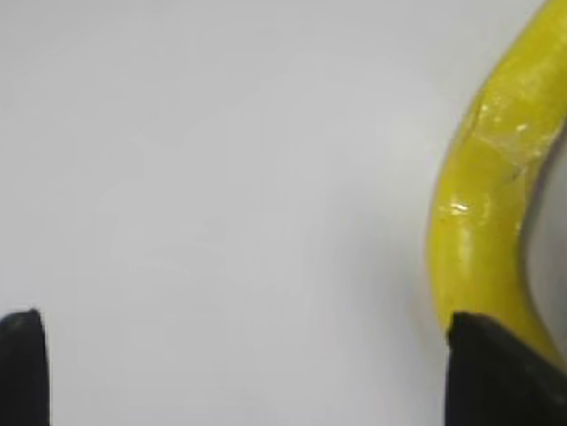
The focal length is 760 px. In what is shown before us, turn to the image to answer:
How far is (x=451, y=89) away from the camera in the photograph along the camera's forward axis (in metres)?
0.296

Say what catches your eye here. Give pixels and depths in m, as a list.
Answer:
- banana [530,134]: 0.260 m

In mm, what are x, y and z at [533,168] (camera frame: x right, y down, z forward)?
(84, -15, 266)

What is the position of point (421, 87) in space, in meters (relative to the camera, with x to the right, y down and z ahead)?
(0.054, -0.049, 0.299)

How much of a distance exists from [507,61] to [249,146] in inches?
4.19

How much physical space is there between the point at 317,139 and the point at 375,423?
4.43 inches

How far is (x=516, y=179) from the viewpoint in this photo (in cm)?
26.4

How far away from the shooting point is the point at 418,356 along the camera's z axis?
298 mm

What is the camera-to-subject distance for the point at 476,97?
27.3cm

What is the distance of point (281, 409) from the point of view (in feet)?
1.022

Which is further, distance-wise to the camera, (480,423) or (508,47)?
(508,47)

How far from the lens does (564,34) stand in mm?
256

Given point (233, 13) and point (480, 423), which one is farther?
point (233, 13)

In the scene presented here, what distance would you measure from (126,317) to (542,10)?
205mm

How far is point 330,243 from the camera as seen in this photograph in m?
0.307

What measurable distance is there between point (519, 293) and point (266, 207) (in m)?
0.102

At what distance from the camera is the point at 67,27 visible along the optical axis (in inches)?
13.37

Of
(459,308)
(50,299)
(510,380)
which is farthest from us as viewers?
(50,299)
